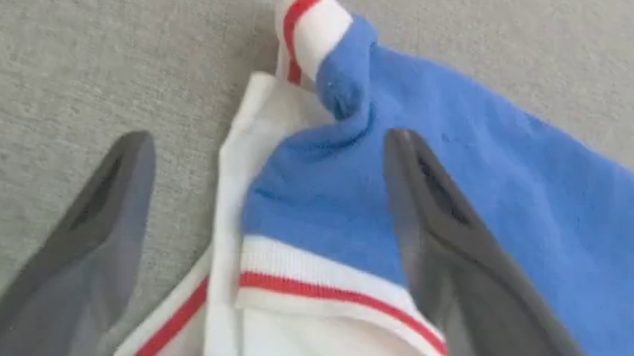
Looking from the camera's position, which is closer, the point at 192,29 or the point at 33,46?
the point at 33,46

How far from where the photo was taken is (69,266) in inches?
3.03

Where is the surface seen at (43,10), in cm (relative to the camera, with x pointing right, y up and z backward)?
(-7.5, 4.6, -15.0)

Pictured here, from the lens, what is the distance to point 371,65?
179 millimetres

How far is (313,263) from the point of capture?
0.16 meters

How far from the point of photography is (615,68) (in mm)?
324

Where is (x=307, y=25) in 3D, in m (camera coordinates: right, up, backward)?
(-0.003, 0.042, -0.159)

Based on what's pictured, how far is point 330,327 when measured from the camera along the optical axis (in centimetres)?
16.5

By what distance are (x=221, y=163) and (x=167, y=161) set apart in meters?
0.02

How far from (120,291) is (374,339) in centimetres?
9.8

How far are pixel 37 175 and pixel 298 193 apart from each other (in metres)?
0.07

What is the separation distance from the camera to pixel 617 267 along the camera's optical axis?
246 millimetres

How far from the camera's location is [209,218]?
0.17m

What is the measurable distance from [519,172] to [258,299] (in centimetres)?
10.7

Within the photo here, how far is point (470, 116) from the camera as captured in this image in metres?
0.20

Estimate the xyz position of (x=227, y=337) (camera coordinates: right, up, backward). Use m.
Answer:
(-0.024, -0.041, -0.156)

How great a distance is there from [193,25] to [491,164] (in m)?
0.11

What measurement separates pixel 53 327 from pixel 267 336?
0.09 m

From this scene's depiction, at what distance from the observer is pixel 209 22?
0.18 meters
